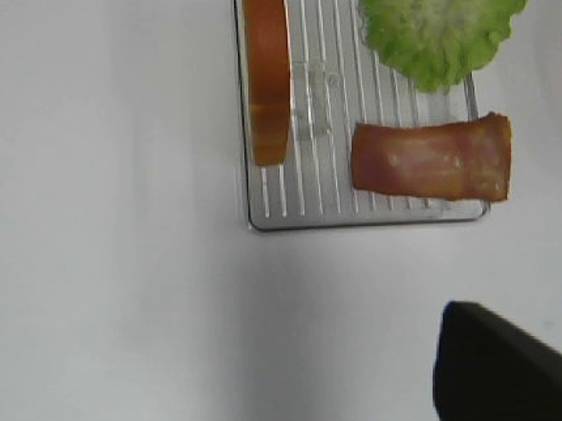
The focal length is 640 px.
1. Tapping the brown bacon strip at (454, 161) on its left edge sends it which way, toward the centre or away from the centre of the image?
Away from the centre
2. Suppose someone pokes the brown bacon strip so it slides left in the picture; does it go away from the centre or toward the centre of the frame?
Toward the centre
